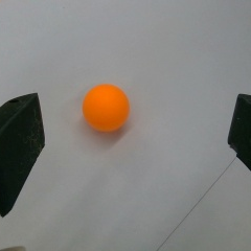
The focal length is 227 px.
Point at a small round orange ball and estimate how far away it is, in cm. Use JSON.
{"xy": [106, 108], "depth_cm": 17.9}
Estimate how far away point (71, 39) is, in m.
0.249
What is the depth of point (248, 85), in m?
0.254
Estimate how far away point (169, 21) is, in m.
0.283
